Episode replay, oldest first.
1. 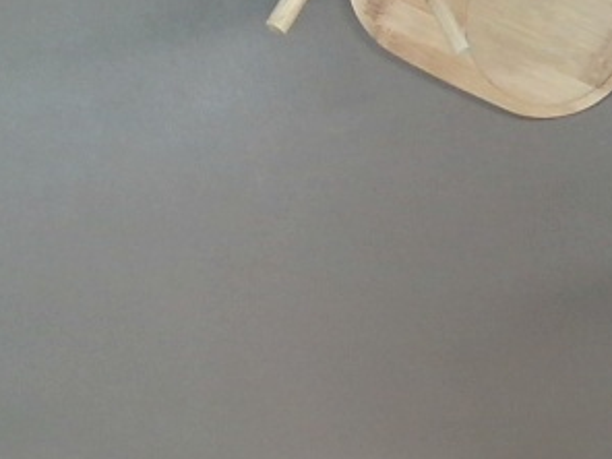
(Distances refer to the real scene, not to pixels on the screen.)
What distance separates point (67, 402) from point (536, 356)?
387 mm
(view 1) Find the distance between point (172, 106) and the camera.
627 mm
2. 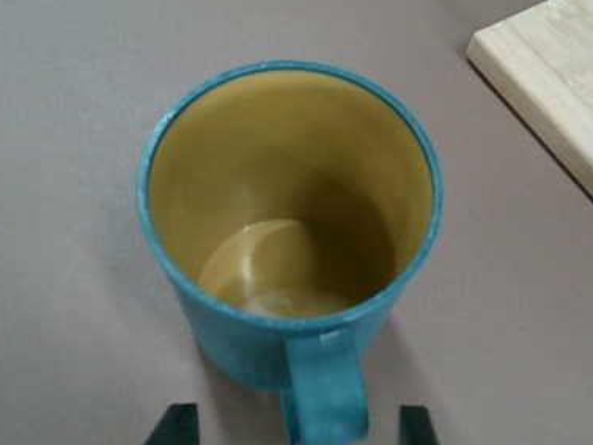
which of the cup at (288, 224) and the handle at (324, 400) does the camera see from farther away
the cup
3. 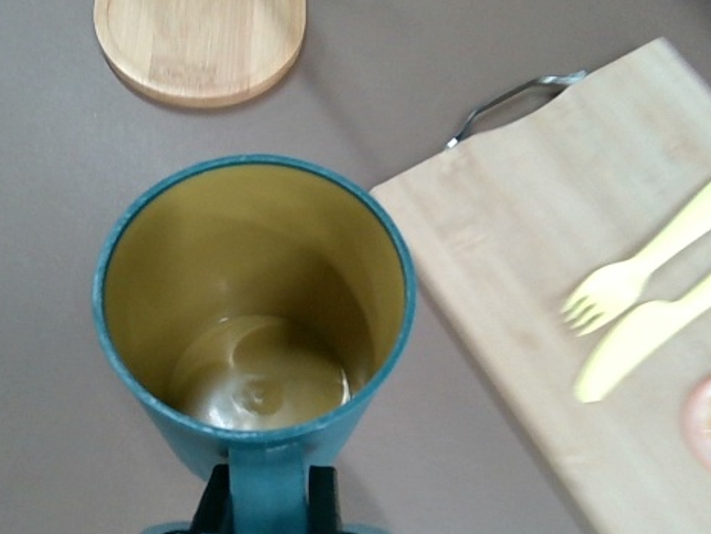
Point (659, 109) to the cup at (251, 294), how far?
321 mm
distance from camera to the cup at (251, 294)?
210 mm
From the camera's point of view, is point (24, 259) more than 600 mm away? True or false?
false
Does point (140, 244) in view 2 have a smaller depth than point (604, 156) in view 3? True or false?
true
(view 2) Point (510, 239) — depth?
267 mm
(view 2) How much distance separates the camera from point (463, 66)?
314 mm
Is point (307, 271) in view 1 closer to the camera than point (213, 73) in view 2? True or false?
false
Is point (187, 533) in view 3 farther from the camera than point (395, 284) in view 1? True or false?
false
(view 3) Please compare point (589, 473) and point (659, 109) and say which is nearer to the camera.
point (589, 473)
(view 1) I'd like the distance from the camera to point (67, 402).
676 mm
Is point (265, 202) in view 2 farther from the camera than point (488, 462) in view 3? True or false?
false
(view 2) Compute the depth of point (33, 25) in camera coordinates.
316 mm
